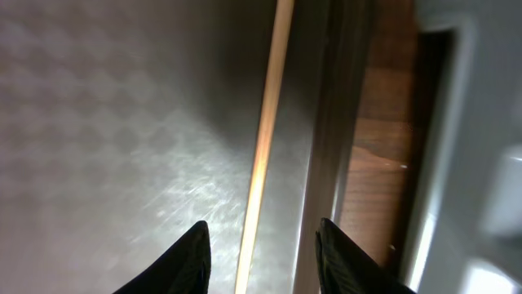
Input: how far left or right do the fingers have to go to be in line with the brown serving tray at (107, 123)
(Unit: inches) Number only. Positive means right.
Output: -2.9
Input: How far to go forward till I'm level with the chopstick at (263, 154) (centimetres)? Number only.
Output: 4.8
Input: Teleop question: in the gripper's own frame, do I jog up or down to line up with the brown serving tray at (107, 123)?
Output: up
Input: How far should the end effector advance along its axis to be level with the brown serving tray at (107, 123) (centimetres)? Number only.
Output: 5.0
